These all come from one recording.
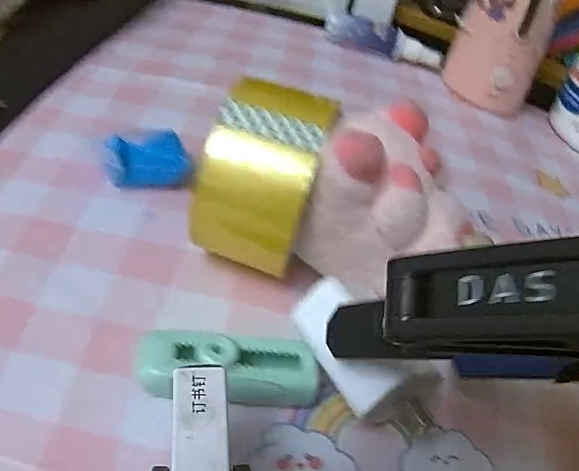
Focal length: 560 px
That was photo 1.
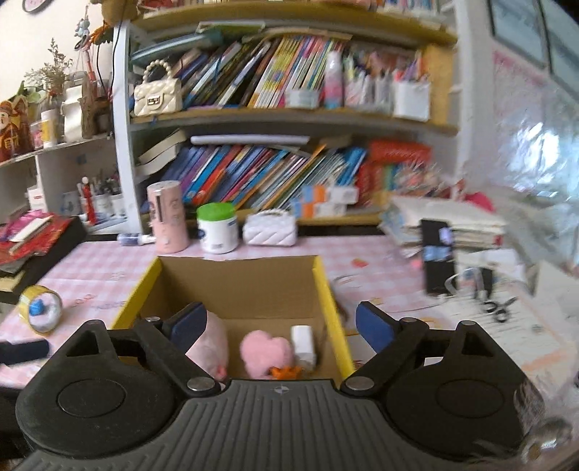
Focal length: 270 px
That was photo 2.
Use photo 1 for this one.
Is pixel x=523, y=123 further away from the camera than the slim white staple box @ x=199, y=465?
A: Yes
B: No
A
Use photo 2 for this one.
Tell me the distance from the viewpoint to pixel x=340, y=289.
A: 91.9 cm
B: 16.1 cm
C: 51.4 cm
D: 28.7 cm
C
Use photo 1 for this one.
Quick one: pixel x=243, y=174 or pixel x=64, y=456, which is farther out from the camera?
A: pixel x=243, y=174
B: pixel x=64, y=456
A
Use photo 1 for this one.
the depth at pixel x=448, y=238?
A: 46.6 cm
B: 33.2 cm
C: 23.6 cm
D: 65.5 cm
C
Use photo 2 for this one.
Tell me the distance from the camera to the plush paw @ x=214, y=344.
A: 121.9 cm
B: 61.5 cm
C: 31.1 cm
C
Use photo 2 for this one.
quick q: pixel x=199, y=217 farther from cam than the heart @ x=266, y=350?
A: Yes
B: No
A
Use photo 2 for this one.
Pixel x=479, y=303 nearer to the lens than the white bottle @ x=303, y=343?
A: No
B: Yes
A
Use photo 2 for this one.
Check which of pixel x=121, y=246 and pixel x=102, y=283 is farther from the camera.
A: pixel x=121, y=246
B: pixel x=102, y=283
A
